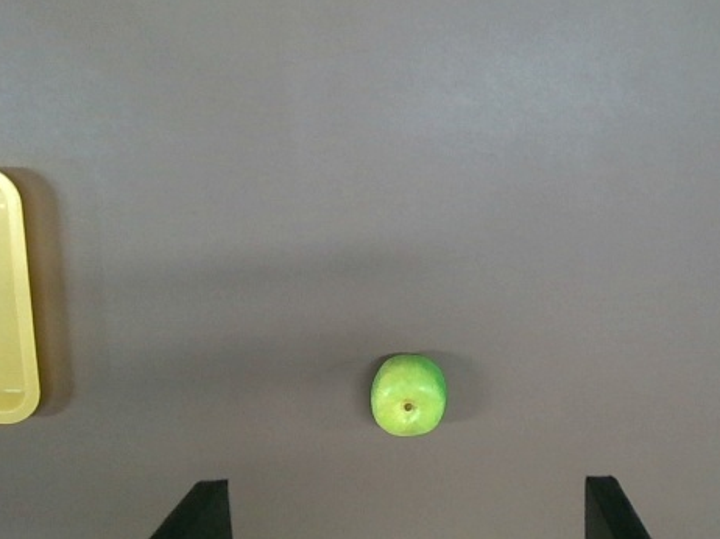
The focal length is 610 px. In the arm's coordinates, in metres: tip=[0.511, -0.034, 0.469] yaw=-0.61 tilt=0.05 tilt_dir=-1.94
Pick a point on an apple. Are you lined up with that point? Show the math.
Apple: pixel (407, 396)
Spot straight below the gripper: (427, 252)
Offset right in the image ≈ -0.021 m
Offset up in the image ≈ -0.133 m
Image right, in the arm's axes = (cos(yaw), sin(yaw)) = (cos(-0.61), sin(-0.61)) = (0.820, -0.573)
Image up, in the arm's axes = (-sin(yaw), cos(yaw)) = (0.573, 0.820)
Move = offset right × image right + offset up × image up = -0.021 × (0.820, -0.573) + (-0.133) × (0.573, 0.820) = (-0.093, -0.097) m
Goal = tip + move = (0.511, -0.034) + (-0.093, -0.097) = (0.418, -0.131) m
Distance to move = √((-0.093)² + (-0.097)²) = 0.134 m
Lined up (within 0.02 m)? 0.134 ≥ 0.02, so no
